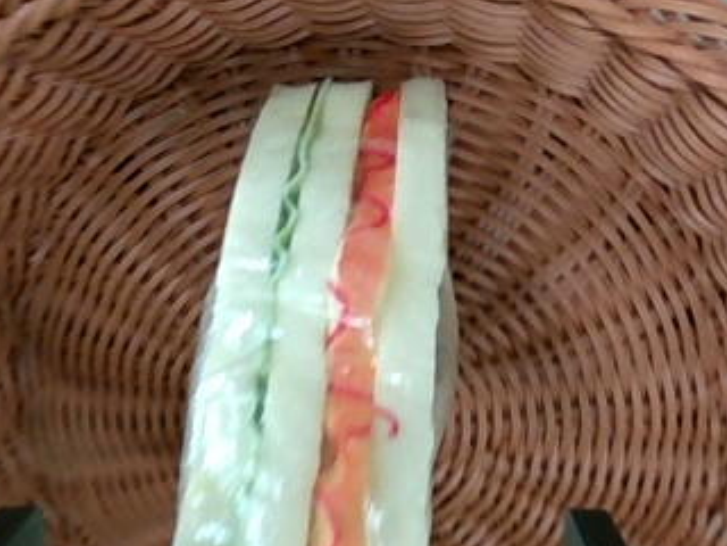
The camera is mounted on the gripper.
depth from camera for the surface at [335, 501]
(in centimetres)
17 centimeters

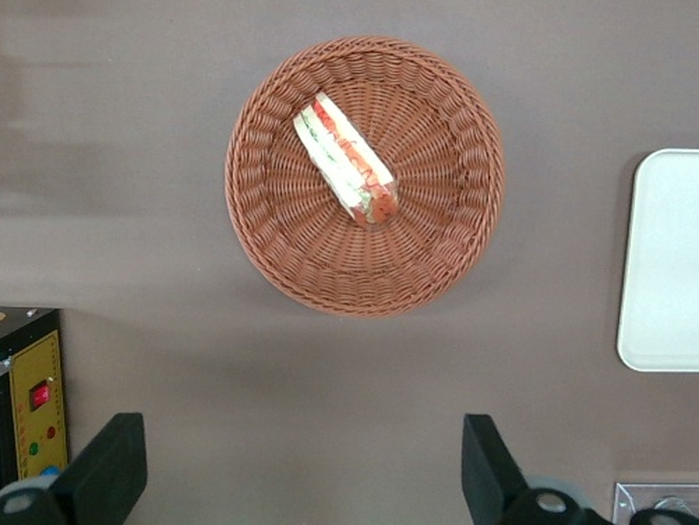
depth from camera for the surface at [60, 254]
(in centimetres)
64 centimeters

